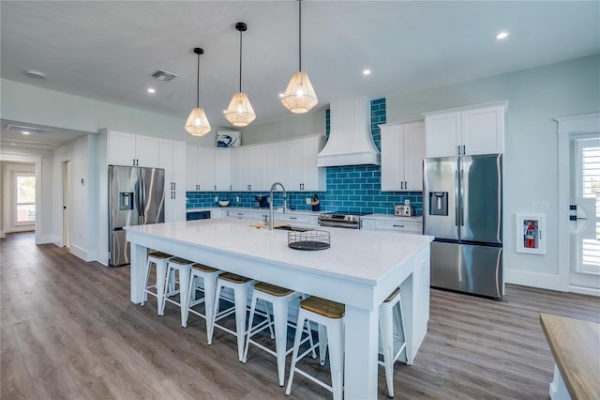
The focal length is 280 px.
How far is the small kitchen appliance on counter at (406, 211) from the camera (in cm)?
433.2
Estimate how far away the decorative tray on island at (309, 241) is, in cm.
207.8
